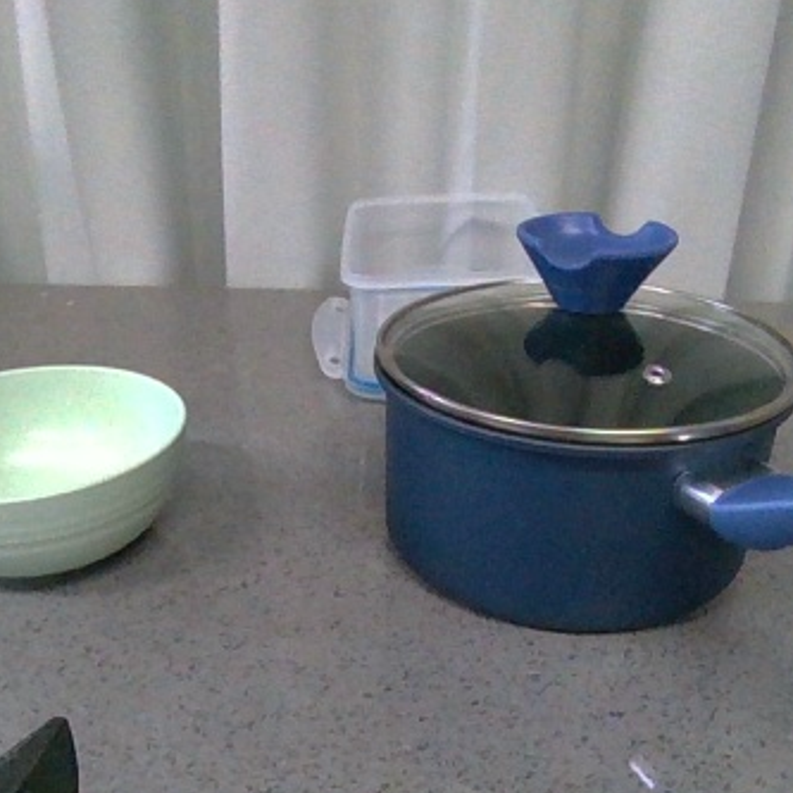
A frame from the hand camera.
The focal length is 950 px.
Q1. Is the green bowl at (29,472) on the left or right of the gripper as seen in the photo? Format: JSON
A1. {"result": "left"}

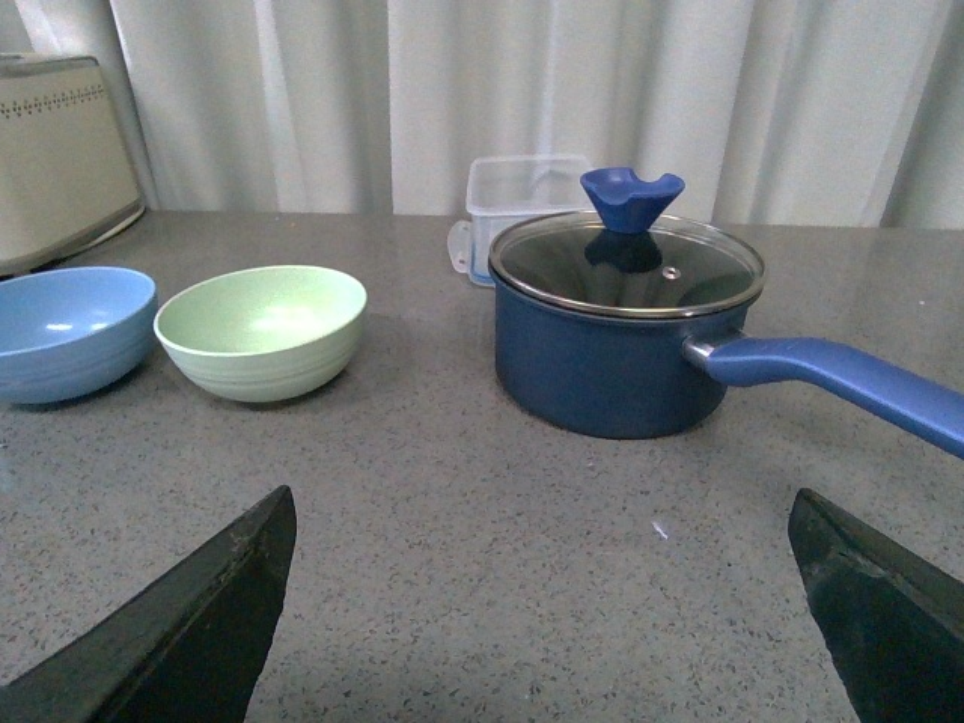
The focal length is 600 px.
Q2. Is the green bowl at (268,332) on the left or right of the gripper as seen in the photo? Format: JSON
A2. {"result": "left"}

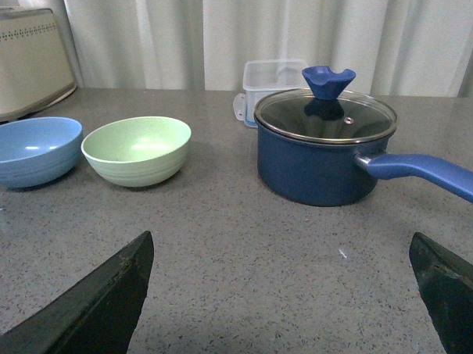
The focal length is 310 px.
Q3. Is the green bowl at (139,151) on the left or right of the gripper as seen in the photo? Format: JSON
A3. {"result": "left"}

